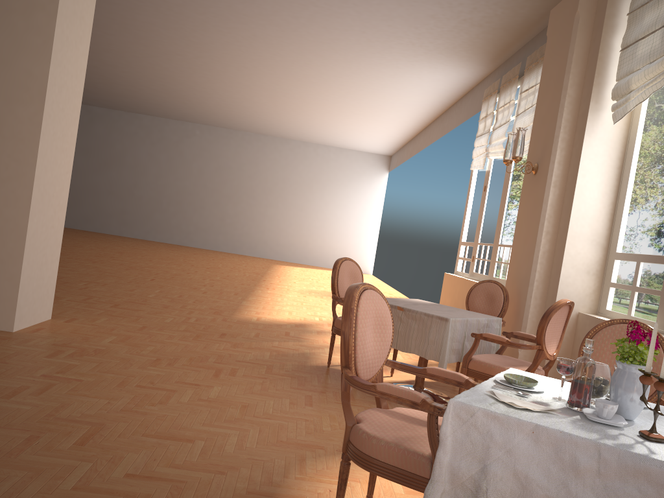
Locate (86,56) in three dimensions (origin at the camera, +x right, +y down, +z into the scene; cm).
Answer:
(-208, -169, 488)

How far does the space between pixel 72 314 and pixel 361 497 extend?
385cm

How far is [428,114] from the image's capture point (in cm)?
1241

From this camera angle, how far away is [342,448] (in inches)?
84.2

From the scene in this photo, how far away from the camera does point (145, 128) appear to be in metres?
18.6

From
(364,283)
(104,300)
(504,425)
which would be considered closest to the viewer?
(504,425)

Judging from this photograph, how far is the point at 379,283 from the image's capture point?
15.7 meters

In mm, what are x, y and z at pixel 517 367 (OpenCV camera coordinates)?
(1217, 732, 3781)

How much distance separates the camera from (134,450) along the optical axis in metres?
2.60

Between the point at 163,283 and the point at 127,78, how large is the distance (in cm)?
725

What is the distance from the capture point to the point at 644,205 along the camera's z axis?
4.21 meters

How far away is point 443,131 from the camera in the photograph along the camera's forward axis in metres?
11.7

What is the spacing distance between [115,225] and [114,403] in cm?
1670

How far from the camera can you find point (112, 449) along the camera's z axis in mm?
2569

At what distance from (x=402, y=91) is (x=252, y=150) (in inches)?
348

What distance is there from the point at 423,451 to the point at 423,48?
753cm

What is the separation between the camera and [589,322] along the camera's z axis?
4.43m

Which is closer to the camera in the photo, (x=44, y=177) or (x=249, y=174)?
(x=44, y=177)

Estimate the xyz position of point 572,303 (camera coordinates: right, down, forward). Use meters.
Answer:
(1.55, 0.30, 3.71)

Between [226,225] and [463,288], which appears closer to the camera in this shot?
[463,288]

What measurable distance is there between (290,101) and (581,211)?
9.73 metres

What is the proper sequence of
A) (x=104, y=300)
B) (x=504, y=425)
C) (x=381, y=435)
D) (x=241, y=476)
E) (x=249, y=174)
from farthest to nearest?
(x=249, y=174) > (x=104, y=300) > (x=241, y=476) > (x=381, y=435) > (x=504, y=425)

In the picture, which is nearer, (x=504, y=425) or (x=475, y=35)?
(x=504, y=425)
